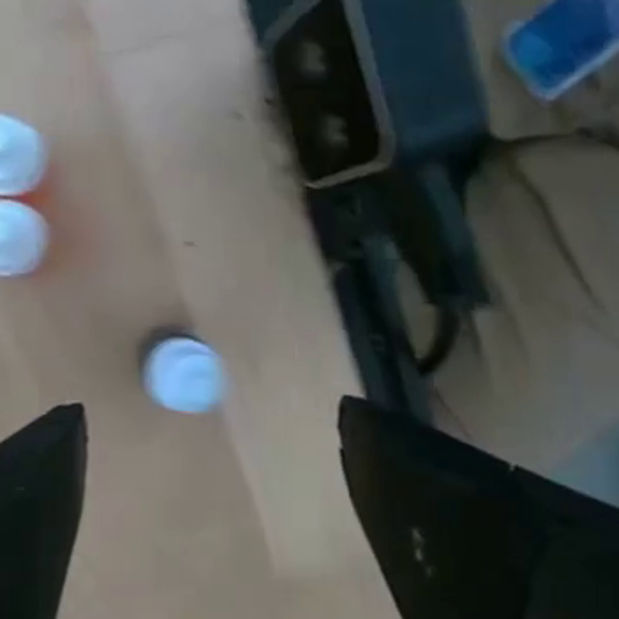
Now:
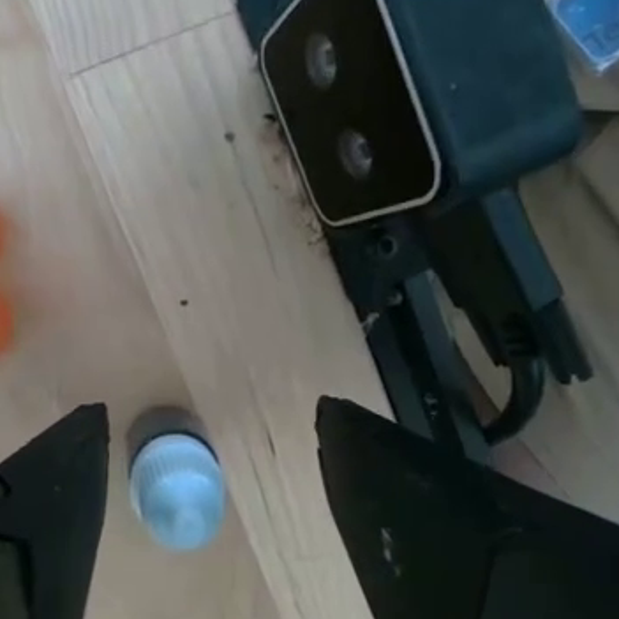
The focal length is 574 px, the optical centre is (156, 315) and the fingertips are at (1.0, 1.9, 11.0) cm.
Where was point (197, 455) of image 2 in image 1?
[198, 352]
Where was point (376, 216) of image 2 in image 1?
[345, 180]
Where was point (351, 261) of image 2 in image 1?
[326, 220]
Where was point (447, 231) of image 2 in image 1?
[399, 201]
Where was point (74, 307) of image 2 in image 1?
[104, 240]
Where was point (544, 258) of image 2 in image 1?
[465, 221]
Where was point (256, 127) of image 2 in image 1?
[256, 109]
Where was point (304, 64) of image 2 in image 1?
[296, 61]
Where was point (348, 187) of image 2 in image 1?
[324, 156]
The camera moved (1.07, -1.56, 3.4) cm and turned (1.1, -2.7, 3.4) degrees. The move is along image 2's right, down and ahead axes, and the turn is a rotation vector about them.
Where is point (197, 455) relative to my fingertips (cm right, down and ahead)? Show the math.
In image 1: (198, 352)
Lens distortion: small
With the camera's turn undone = (198, 352) rotated by (-1.1, 2.7, -3.4) degrees = (228, 360)
Shift in y = 360 - 455 = -95 px
Pixels from centre = 360 - 315 = 45 px
Depth = (focal length * move down - pixels from centre * move ahead) / shift = (574 * (-1.56) - 45 * 3.4) / (-95) = (-895.44 - 153) / (-95) = -1048.44 / (-95) = 11.0 cm
Right of the camera = (x - centre x) * depth / focal length = (197 - 156) * 11.0 / 574 = 0.8 cm
Down from the camera = (y - centre y) * depth / focal length = (455 - 315) * 11.0 / 574 = 2.7 cm
Offset = (right, down, depth) - fingertips = (0.8, 2.7, 11.0) - (1.0, 1.9, 11.0) = (-0.2, 0.8, 0.0) cm
Is that point where the fingertips would close? yes
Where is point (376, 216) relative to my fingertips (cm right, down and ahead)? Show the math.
In image 1: (345, 180)
Lens distortion: small
With the camera's turn undone = (345, 180) rotated by (-1.1, 2.7, -3.4) degrees = (366, 178)
Shift in y = 178 - 216 = -38 px
Pixels from centre = 178 - 315 = -137 px
Depth = (focal length * move down - pixels from centre * move ahead) / shift = (574 * (-1.56) - (-137) * 3.4) / (-38) = (-895.44 - (-465.8)) / (-38) = -429.64 / (-38) = 11.3 cm
Right of the camera = (x - centre x) * depth / focal length = (376 - 156) * 11.3 / 574 = 4.3 cm
Down from the camera = (y - centre y) * depth / focal length = (216 - 315) * 11.3 / 574 = -1.9 cm
Offset = (right, down, depth) - fingertips = (4.3, -1.9, 11.3) - (1.0, 1.9, 11.0) = (3.3, -3.8, 0.3) cm
Is that point where the fingertips would close? no
